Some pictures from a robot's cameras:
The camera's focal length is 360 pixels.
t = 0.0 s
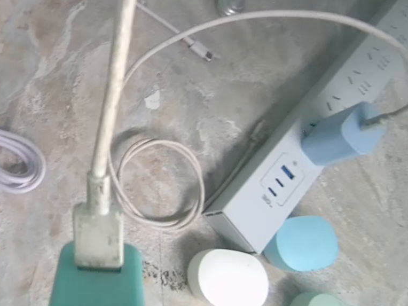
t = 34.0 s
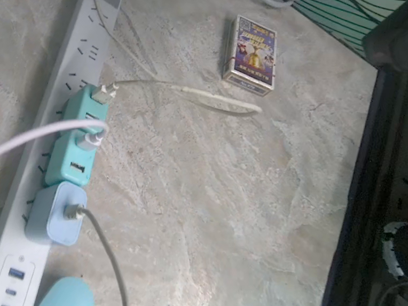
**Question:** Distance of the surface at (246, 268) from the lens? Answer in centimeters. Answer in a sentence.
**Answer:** The depth is 41.0 centimetres.

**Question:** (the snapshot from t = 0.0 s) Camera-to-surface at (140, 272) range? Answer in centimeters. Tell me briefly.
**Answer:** Estimated at 9.3 centimetres.

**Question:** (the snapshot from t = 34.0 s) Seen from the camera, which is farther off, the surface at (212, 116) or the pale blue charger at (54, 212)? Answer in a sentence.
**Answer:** The surface at (212, 116) lies farther out.

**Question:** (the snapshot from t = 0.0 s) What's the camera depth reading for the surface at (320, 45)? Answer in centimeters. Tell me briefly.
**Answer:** 44.9 centimetres from the camera.

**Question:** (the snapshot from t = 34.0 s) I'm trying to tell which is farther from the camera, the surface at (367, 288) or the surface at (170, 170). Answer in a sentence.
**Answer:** The surface at (367, 288) is the farther one.

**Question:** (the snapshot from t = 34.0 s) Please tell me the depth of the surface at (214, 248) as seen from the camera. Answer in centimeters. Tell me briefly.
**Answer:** Estimated at 39.7 centimetres.

